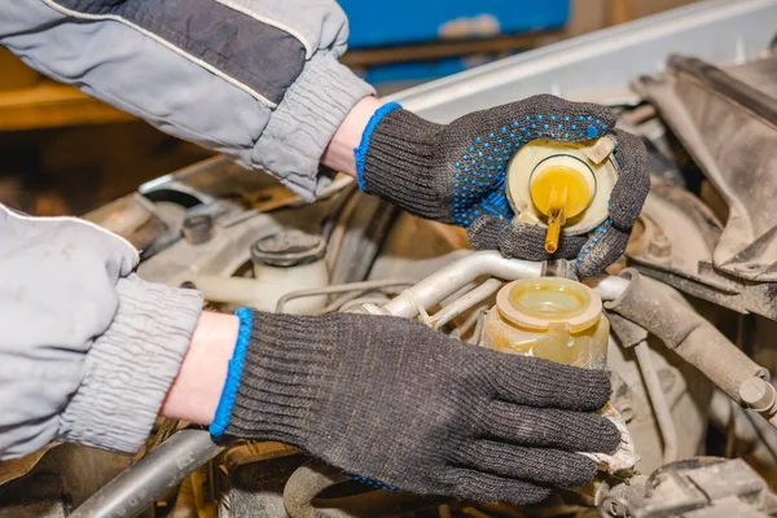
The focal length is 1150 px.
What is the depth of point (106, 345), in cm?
60.3
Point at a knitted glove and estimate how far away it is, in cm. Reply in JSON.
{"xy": [413, 407], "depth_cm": 61.7}
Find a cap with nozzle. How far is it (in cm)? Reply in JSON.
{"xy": [561, 192], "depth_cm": 69.1}
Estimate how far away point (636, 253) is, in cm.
77.5
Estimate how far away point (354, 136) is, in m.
0.806
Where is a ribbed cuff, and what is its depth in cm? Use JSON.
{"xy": [131, 367], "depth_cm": 60.5}
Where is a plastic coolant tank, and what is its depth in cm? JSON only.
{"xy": [275, 275], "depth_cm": 81.8}
